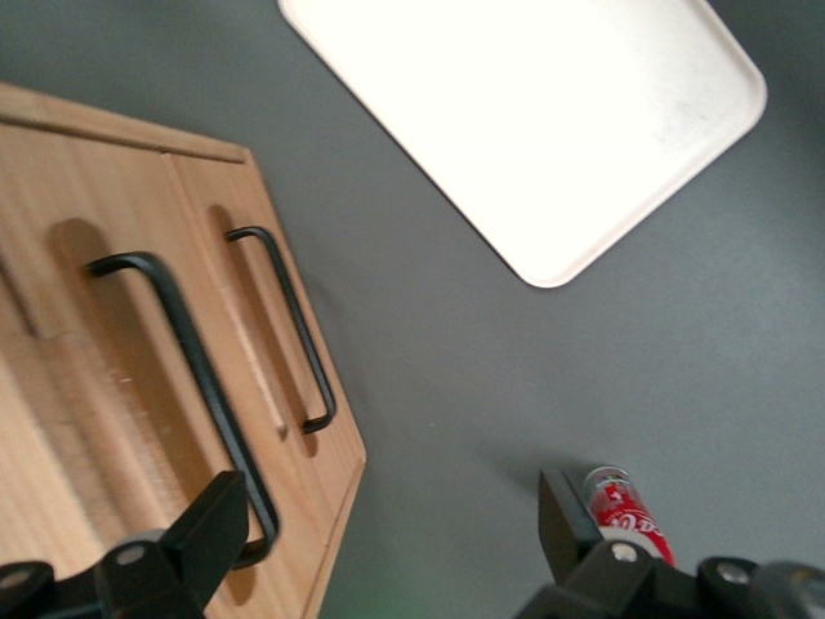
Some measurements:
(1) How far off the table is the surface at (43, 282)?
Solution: 306 millimeters.
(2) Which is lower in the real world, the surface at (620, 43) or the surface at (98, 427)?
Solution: The surface at (620, 43).
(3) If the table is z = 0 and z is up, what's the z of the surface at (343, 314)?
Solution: 0 millimeters.
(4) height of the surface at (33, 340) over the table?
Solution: 322 millimeters.
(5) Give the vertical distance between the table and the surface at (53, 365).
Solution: 320 millimeters.
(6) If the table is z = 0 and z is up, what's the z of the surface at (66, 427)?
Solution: 329 millimeters.
